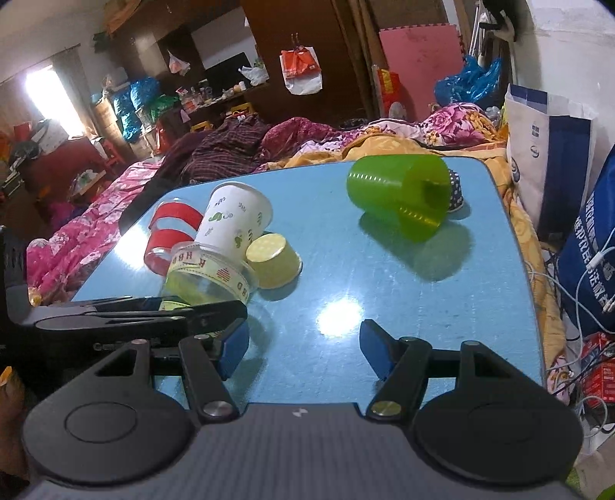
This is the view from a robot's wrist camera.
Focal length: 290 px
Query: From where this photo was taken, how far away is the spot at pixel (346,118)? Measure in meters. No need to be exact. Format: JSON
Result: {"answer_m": 2.23}
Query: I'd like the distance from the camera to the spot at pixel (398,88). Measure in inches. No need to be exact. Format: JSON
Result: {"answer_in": 82}
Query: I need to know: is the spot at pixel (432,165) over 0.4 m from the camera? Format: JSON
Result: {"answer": false}
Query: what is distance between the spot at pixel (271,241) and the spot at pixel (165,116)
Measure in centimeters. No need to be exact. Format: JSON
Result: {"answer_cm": 316}
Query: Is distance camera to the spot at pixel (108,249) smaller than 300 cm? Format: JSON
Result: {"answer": true}
